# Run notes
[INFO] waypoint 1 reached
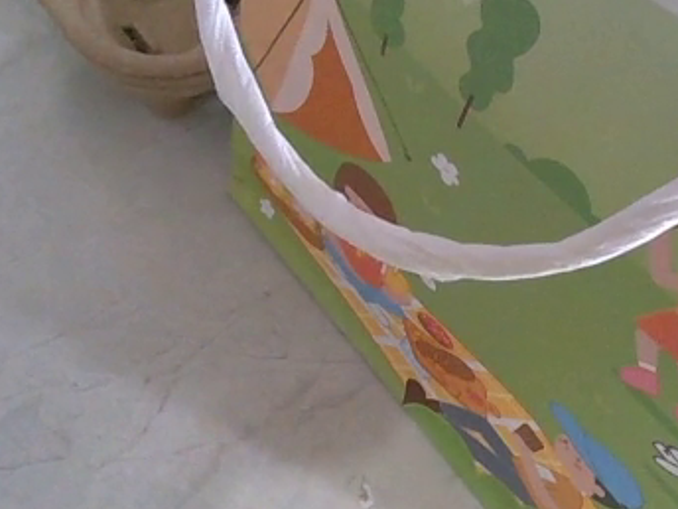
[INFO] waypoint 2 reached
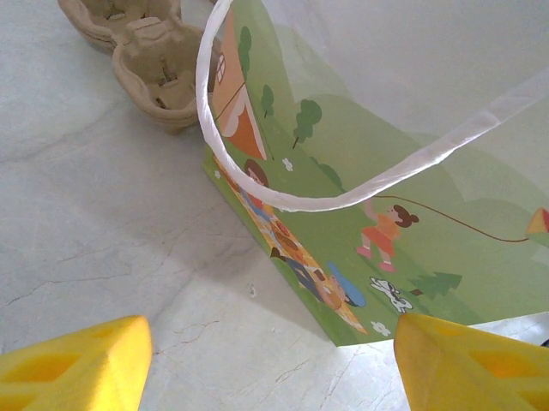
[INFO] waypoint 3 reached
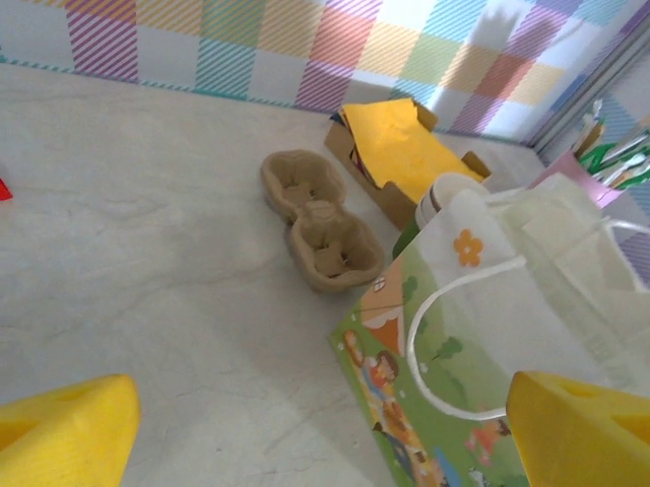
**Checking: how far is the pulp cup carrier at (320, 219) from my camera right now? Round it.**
50 cm

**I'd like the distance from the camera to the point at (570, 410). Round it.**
7 cm

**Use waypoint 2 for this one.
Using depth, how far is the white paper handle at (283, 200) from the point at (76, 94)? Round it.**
30 cm

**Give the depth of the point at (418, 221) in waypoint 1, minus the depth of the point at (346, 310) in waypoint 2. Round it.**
-5 cm

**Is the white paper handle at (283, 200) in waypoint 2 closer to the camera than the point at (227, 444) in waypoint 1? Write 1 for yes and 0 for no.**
1

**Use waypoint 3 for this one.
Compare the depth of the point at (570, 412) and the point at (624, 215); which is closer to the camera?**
the point at (570, 412)

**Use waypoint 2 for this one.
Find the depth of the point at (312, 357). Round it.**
28 cm

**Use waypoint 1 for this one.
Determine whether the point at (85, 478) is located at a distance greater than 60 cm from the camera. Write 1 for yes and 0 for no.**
0

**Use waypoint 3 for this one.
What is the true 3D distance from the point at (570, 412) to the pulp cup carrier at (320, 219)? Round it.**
43 cm

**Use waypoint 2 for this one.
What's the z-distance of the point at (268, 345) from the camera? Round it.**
28 cm

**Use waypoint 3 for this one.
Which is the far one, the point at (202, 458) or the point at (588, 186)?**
the point at (588, 186)

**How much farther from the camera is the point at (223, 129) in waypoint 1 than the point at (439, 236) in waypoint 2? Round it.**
20 cm

